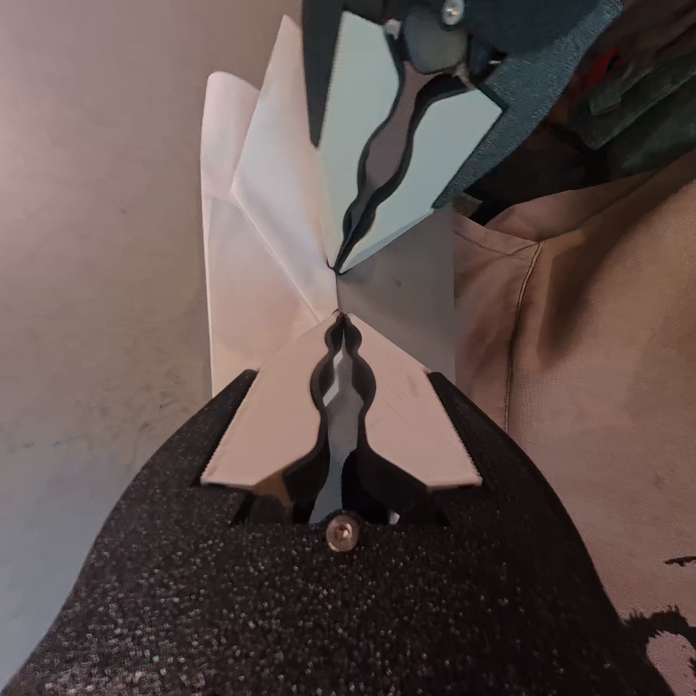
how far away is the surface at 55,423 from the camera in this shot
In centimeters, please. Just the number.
11.8

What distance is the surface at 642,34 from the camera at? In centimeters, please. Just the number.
25.4

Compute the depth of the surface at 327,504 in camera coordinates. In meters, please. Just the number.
0.156

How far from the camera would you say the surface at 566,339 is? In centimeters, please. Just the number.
20.2

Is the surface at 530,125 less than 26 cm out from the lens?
yes

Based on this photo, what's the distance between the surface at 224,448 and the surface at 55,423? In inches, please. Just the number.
3.9

